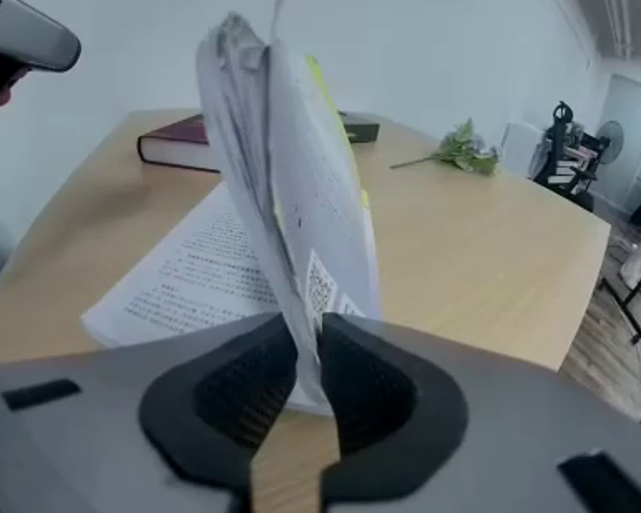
**Question:** Tell me how far into the scene pixel (477, 201) sits, measured from the camera.
**Answer:** Roughly 392 mm.

**Question:** Distance between pixel (469, 309) and pixel (477, 274) please
**Answer:** Close to 57 mm.

**Question:** How much distance separates the camera from pixel (477, 274)?
**Answer:** Looks like 243 mm.

**Question:** Compare pixel (228, 223) with pixel (462, 158): which one is closer to the camera?
**Answer:** The closer one is pixel (228, 223).

**Question:** Give me the depth of pixel (123, 68).
**Answer:** Looks like 514 mm.

